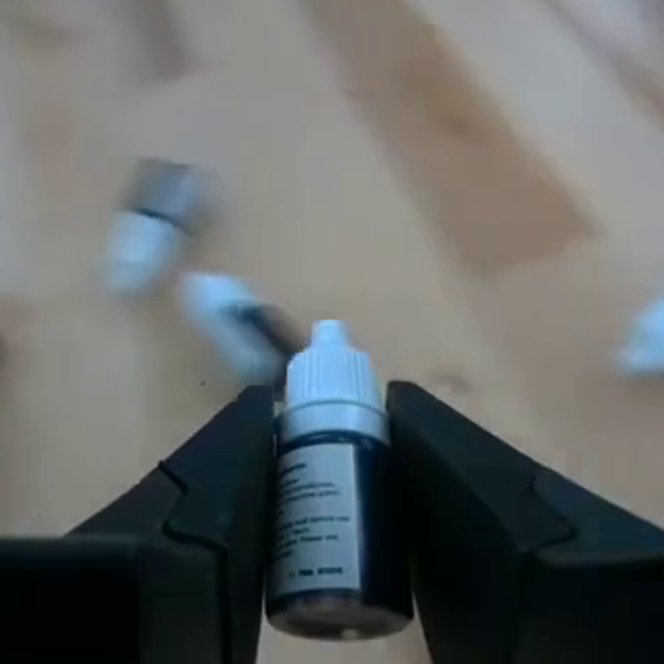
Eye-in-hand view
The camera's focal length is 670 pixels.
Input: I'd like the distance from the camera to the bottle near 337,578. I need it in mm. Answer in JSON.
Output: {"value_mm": 76}
